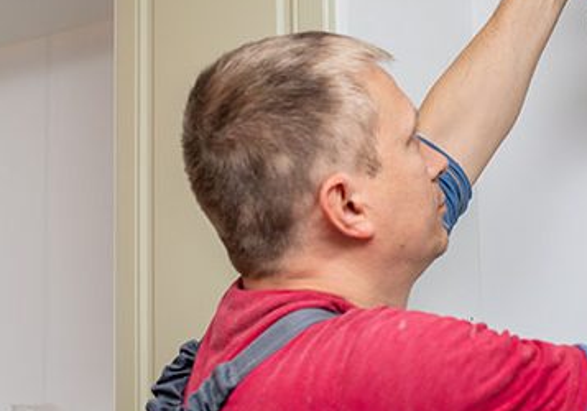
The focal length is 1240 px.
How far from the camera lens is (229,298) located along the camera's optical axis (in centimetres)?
125

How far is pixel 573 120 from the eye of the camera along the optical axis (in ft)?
6.49

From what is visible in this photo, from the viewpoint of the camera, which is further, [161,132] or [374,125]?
[161,132]

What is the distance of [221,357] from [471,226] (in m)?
0.91

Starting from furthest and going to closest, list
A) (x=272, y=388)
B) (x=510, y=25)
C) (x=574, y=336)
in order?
(x=574, y=336)
(x=510, y=25)
(x=272, y=388)

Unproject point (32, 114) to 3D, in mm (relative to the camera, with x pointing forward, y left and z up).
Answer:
(2981, 614, 216)

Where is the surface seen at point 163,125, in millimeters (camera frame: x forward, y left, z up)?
(2077, 214, 132)

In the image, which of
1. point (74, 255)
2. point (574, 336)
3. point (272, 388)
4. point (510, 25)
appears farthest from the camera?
point (74, 255)

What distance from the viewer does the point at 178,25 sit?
205 centimetres

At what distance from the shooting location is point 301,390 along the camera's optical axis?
107 cm

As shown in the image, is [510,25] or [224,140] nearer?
[224,140]

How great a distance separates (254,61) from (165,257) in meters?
0.87

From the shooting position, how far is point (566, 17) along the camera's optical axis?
6.53 feet

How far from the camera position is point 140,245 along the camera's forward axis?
208 centimetres

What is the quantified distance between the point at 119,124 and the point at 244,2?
1.11ft

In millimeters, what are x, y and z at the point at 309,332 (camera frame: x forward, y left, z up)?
(1111, -15, -113)

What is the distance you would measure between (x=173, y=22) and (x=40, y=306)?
109 centimetres

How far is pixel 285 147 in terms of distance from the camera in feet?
3.88

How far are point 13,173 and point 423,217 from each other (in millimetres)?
1930

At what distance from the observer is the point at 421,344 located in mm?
1022

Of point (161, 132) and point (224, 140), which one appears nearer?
point (224, 140)

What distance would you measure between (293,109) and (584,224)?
909 millimetres

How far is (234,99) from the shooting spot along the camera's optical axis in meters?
1.21
